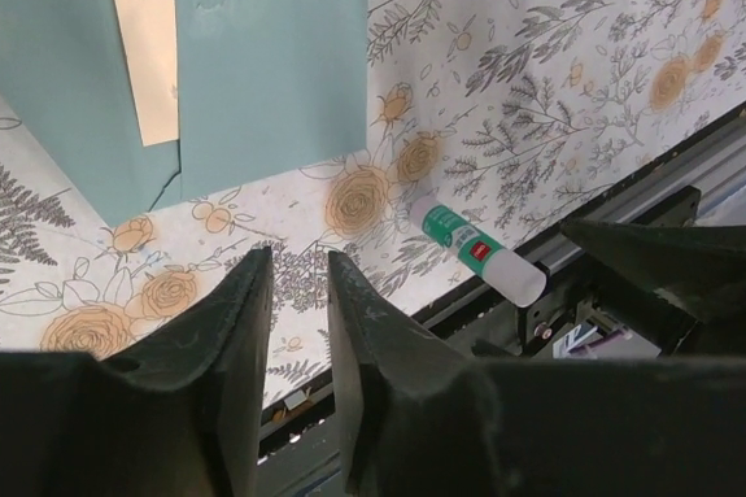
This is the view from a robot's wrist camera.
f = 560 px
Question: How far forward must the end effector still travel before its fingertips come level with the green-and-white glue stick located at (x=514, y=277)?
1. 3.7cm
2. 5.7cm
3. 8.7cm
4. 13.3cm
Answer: 2

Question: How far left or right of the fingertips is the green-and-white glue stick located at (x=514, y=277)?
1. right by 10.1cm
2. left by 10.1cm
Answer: 1

